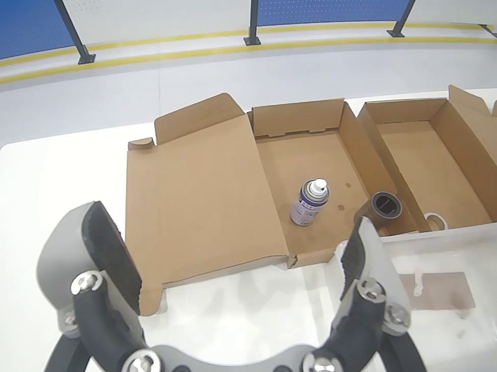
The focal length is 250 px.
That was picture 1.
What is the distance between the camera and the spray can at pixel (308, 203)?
15.1 inches.
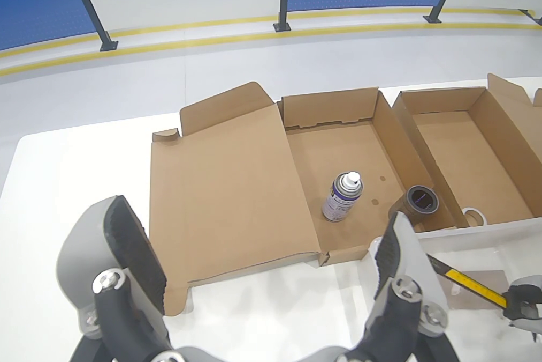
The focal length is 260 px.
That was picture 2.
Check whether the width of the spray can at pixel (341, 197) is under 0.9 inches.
No.
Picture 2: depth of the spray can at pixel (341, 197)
15.0 inches.
